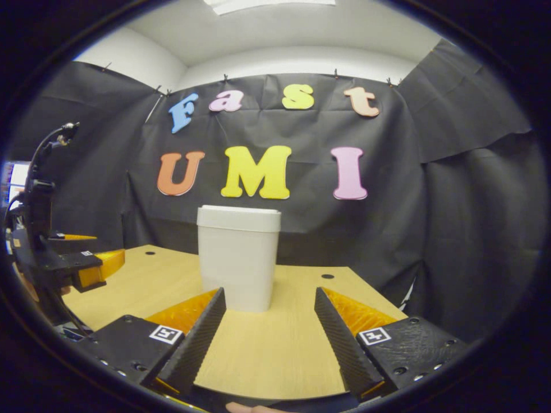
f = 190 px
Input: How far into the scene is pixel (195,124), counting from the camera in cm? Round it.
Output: about 99 cm
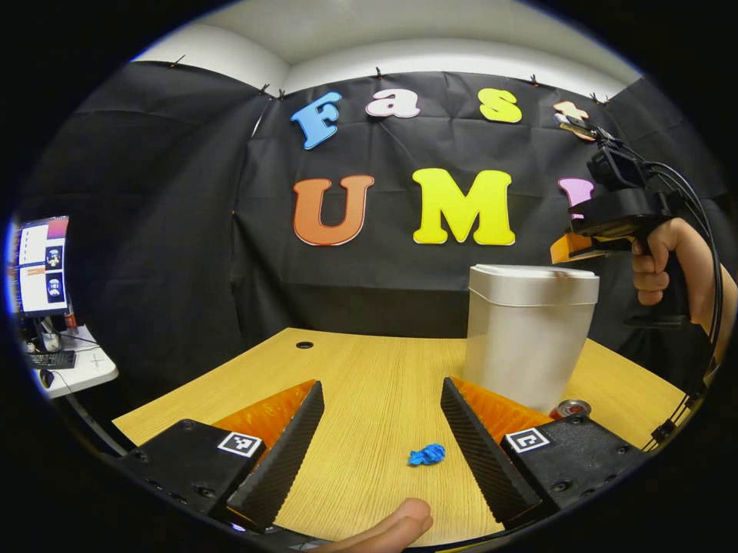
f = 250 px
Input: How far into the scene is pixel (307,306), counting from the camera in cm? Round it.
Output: about 83 cm
